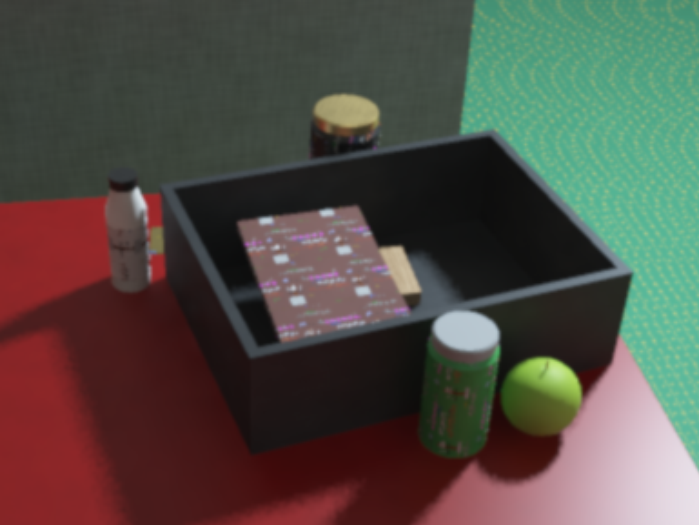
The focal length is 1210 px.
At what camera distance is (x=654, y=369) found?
2.726 metres

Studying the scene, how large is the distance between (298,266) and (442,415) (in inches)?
9.51

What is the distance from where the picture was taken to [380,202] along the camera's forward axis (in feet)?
4.605

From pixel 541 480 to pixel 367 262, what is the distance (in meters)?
0.296

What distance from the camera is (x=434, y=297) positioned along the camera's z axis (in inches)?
52.97

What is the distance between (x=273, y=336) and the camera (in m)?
1.276

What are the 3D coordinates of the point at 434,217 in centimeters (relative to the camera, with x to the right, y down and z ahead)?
(10.2, -5.4, 144.8)

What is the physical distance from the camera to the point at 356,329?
1105 millimetres

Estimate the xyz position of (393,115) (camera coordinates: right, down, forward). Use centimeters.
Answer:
(6.7, -22.6, 187.2)

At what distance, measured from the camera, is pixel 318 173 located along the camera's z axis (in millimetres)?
1347

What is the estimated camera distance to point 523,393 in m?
1.137

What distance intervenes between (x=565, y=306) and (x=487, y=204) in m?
0.289

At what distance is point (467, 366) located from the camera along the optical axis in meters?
1.074

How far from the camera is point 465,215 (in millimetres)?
1465

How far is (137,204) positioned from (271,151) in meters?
0.606

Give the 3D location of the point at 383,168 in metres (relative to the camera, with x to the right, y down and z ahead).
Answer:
(0.039, -0.107, 1.377)

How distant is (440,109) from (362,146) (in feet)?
1.770
